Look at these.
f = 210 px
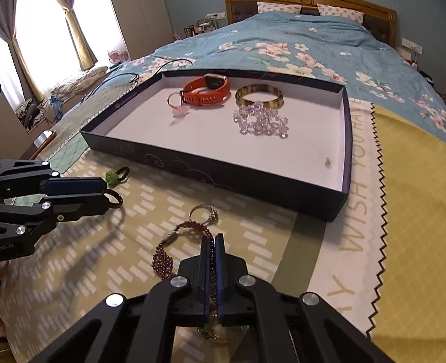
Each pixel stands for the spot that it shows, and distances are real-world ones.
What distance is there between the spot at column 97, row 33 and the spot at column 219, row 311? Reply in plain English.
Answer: Roughly 2861 millimeters.
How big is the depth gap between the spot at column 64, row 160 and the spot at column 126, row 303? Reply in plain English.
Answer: Looks like 174 millimeters.
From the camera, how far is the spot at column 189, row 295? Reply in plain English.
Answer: I'd estimate 72 millimeters.
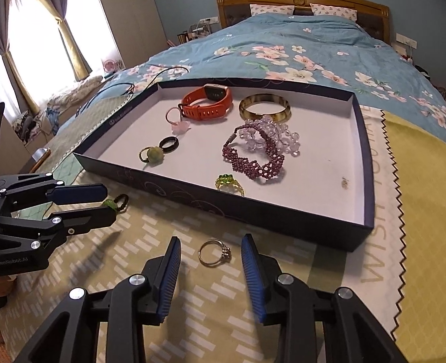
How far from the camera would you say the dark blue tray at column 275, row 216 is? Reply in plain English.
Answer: Its depth is about 117 millimeters.
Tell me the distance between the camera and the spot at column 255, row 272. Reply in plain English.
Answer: Maybe 86 millimeters.
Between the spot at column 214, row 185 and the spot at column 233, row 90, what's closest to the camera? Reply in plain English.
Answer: The closer one is the spot at column 214, row 185.
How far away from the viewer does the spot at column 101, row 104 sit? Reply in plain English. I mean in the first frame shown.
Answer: 359 millimeters from the camera.
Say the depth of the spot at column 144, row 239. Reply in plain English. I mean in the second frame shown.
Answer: It's 145 millimeters away.
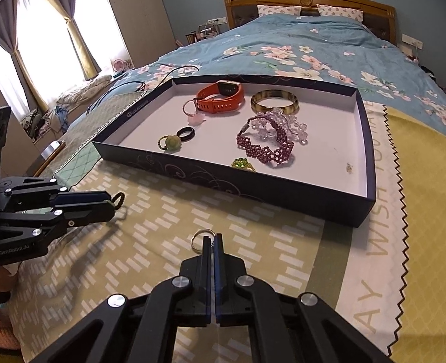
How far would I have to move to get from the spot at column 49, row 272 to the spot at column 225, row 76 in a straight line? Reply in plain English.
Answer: I get 342 millimeters.
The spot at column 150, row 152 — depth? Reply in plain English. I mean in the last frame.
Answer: The depth is 171 millimeters.
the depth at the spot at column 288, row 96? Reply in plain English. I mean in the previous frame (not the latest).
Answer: 235 millimeters or so.
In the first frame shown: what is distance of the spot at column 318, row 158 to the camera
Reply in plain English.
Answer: It's about 172 millimeters away.
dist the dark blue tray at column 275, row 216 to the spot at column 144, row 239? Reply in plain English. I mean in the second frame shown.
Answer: It comes to 98 millimeters.
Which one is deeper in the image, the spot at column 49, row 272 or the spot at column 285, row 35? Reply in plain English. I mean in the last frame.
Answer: The spot at column 285, row 35 is the farther one.
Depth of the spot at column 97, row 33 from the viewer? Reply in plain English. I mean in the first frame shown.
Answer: Its depth is about 1640 millimeters.
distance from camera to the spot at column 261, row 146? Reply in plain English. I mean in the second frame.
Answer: I'd say 189 millimeters.
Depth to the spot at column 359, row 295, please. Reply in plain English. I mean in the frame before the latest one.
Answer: The camera is 91 millimeters from the spot at column 359, row 295.
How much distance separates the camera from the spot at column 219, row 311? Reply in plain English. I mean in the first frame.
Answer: 65 millimeters or so.
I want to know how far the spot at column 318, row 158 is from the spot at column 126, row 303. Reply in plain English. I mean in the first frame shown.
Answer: Estimated: 179 millimeters.
